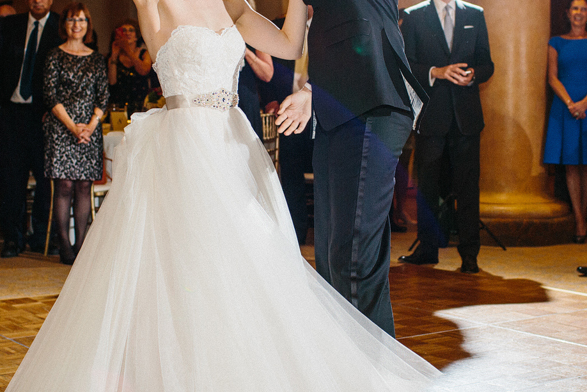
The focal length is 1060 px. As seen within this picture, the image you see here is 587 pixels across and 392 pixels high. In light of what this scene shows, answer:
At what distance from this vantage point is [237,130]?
9.05ft

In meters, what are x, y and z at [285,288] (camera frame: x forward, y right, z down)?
(2.59, -0.02, 0.22)

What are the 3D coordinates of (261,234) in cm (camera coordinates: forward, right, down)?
(262, -8, 9)

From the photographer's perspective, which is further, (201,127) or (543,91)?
(543,91)

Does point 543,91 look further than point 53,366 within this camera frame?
Yes

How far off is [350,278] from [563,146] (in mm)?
5088

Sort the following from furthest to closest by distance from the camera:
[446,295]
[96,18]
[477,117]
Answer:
[96,18], [477,117], [446,295]

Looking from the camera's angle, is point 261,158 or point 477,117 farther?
point 477,117

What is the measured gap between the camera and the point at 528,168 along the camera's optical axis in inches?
283

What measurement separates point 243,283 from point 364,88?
0.55m

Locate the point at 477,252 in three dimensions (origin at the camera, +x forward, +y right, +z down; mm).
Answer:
(6004, 1038, 318)

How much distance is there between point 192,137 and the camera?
2.67 metres

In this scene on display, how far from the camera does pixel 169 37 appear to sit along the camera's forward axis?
108 inches

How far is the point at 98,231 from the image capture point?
262cm

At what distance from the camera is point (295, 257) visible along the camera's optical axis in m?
2.67

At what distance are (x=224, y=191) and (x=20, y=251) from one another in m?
4.52

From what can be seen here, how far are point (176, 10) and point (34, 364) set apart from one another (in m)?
0.95

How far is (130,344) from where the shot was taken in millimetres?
2515

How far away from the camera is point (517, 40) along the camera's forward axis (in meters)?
7.12

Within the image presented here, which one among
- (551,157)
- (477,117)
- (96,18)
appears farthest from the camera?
(96,18)

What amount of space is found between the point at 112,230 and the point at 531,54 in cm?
512

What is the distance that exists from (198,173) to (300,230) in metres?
4.07

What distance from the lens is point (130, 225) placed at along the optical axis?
2.58 m
